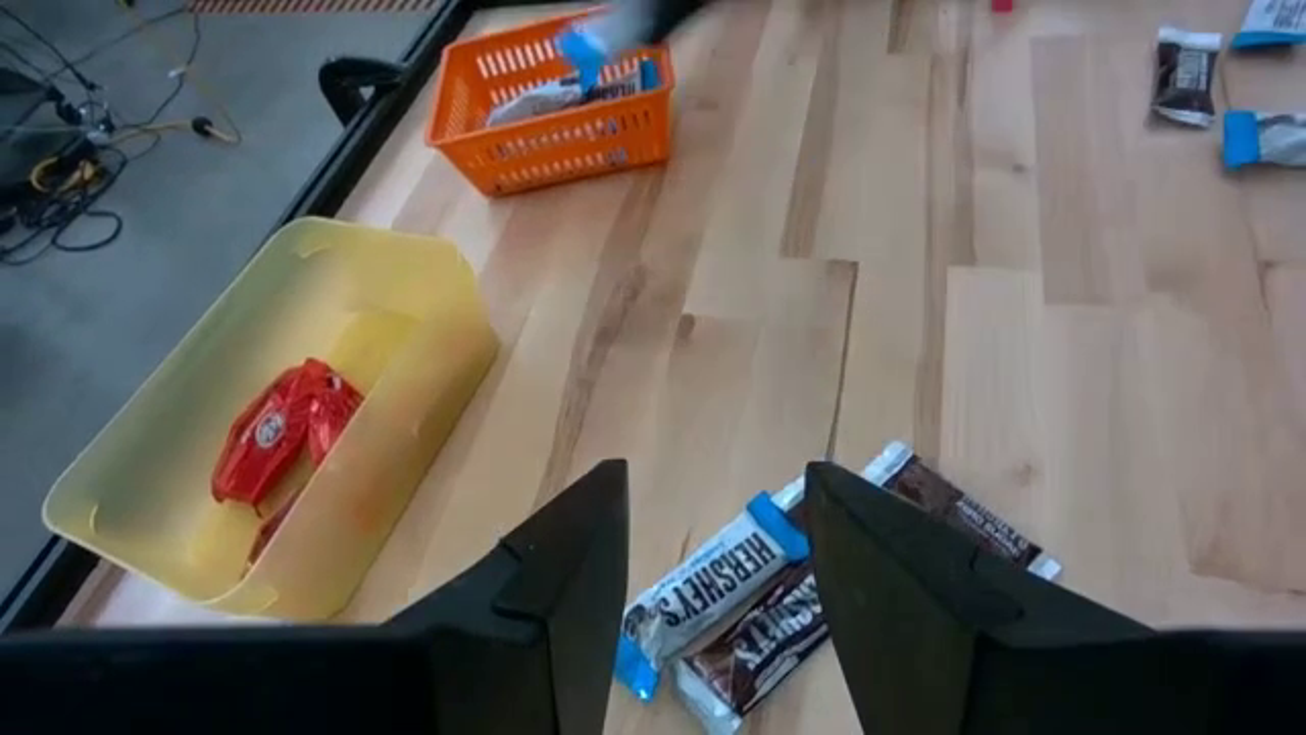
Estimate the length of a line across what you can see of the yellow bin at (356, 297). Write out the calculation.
Real span ≈ 14.0 cm
Edges: (180, 343), (416, 485)
Span in the image = √((416 - 180)² + (485 - 343)²) = 275 px
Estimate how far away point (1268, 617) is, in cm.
22.6
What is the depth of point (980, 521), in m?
0.255
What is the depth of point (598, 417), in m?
0.328
